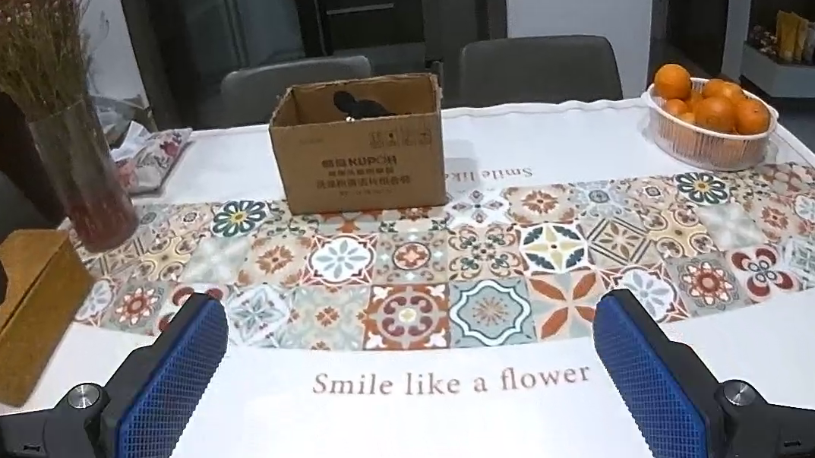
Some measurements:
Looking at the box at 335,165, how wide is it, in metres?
Approximately 0.23 metres.
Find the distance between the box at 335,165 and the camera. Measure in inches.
Around 25 inches.
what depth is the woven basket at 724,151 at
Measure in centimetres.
Approximately 63 centimetres.
